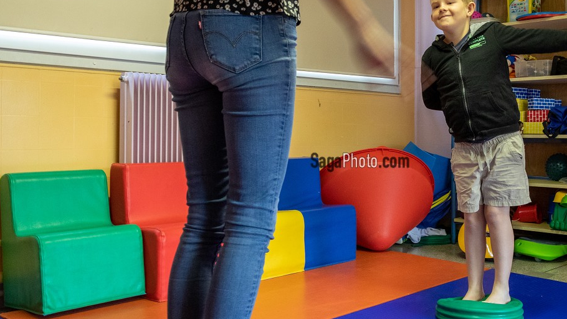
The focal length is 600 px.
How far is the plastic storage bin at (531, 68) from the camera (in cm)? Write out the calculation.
Opposite edges: (514, 68), (551, 68)
True size ≈ 23.8 cm
Size in pixels = 551 - 514 = 37 px
Distance from the camera = focal length · true size / size in pixels = 600 · 23.8 / 37 = 385.9 cm
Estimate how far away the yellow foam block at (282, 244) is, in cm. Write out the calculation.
Opposite edges: (283, 210), (283, 275)
True size ≈ 33.3 cm
Size in pixels = 275 - 210 = 65 px
Distance from the camera = focal length · true size / size in pixels = 600 · 33.3 / 65 = 307.4 cm
